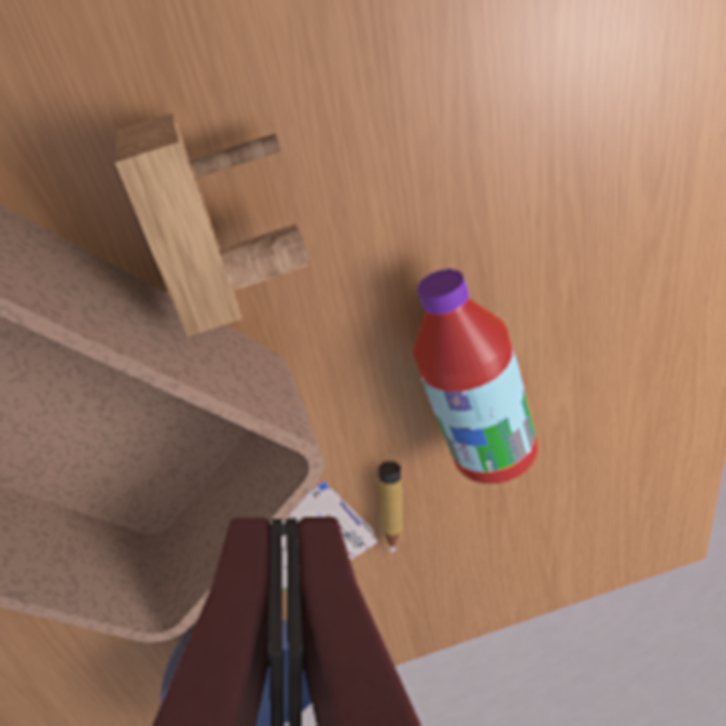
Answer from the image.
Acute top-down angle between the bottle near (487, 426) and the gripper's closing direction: 67 deg
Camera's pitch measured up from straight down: 37 deg
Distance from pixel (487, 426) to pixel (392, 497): 4.7 in
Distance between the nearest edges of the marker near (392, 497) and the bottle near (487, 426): 1.6 in
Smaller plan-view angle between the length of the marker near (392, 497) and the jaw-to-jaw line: 84 deg
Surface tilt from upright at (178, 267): 90 deg
